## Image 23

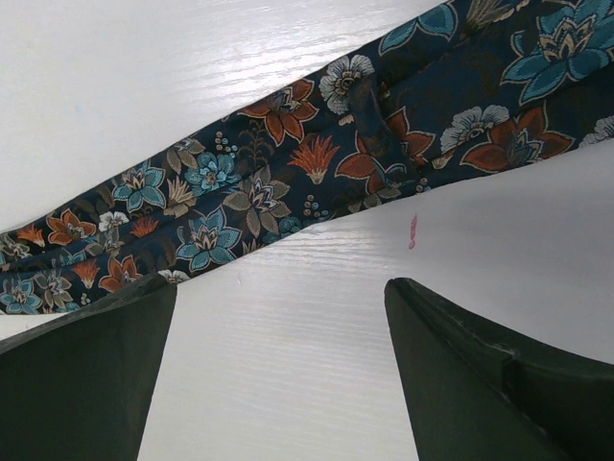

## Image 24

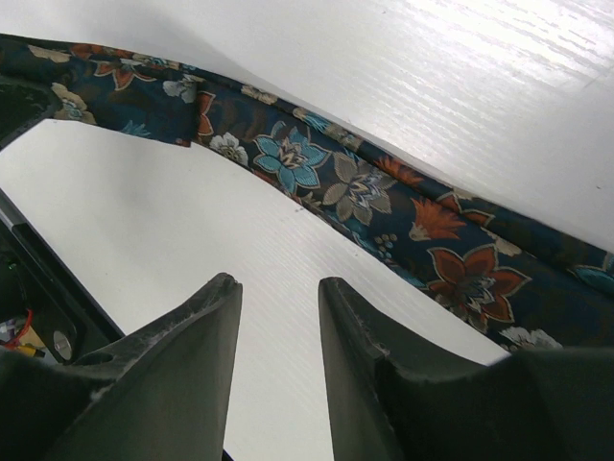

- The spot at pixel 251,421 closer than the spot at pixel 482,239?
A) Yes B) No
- B
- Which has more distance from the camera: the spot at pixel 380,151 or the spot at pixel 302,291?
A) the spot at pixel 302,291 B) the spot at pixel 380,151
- A
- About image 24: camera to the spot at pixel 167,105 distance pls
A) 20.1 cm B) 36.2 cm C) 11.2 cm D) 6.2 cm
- A
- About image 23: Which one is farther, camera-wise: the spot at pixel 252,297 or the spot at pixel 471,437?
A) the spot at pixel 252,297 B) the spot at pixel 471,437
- A
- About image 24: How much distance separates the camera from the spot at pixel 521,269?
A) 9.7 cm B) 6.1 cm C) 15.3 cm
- C
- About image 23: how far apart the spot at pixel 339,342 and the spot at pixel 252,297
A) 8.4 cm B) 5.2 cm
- B
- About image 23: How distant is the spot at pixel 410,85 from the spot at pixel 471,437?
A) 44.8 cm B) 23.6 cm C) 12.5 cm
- C
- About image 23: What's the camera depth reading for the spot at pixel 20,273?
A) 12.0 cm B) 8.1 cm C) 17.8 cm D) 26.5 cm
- D
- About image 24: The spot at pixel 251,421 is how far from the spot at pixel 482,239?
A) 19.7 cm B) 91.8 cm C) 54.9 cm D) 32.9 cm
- A
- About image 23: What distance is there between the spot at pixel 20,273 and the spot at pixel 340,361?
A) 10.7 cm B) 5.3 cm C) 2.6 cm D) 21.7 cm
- D
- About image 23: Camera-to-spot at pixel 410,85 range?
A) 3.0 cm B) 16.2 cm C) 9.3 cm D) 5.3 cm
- B
